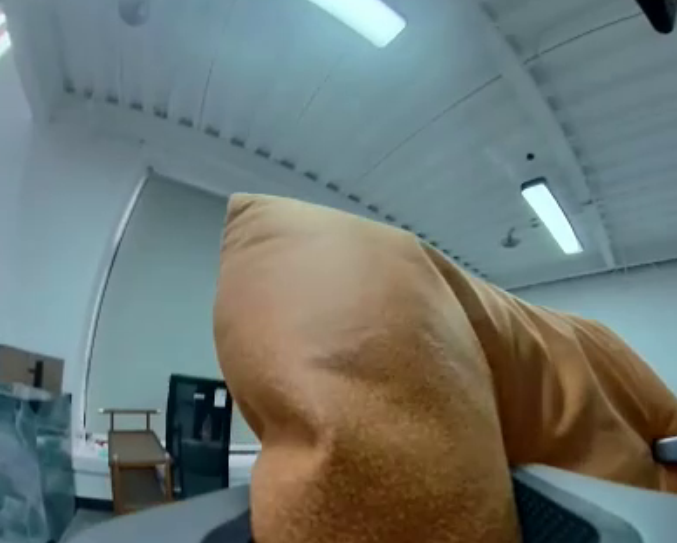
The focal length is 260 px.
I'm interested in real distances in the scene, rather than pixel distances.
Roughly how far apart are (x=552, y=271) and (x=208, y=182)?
4052mm

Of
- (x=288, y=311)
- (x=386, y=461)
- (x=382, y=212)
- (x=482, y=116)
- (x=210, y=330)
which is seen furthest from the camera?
(x=382, y=212)

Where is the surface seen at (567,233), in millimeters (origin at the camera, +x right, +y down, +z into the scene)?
(1893, -448, 1739)

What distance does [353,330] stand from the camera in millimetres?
76

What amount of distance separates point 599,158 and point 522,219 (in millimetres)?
1019

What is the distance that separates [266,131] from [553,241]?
3.13 metres

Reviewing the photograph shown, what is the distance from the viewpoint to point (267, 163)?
2469 millimetres

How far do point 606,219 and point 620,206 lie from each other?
0.22 metres

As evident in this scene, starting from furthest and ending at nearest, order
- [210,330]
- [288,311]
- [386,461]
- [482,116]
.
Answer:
[210,330], [482,116], [288,311], [386,461]

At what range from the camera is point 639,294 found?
1.80 m

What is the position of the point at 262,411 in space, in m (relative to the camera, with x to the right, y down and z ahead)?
(-0.026, 0.042, 0.077)

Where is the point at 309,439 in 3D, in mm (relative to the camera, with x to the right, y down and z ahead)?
(-11, 47, 67)

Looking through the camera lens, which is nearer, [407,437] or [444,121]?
[407,437]

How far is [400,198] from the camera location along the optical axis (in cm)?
261.5

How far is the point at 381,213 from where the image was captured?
2.94 m

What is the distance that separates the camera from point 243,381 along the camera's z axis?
83 mm

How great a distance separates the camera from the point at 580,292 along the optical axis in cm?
247.6

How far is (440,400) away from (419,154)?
7.582 feet

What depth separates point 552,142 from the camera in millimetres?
1367

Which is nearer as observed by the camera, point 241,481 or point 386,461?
point 386,461

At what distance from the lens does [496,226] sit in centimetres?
258.7

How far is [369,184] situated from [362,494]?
2.67 metres

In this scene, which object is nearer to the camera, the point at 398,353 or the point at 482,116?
the point at 398,353
